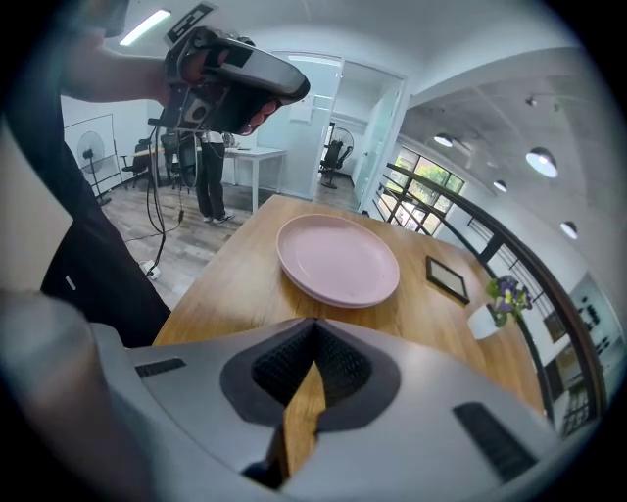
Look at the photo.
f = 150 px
How far is the spot at <254, 172> from where the picture was taken?
Approx. 1.50 meters
The spot at <229, 331> vs the spot at <308, 185>, which is nearer the lens?
The spot at <229, 331>
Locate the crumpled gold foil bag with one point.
Crumpled gold foil bag not visible
What is the Euclidean distance between the spot at <367, 173> and the pink plate at pixel <337, 260>?
Approx. 2.76 meters
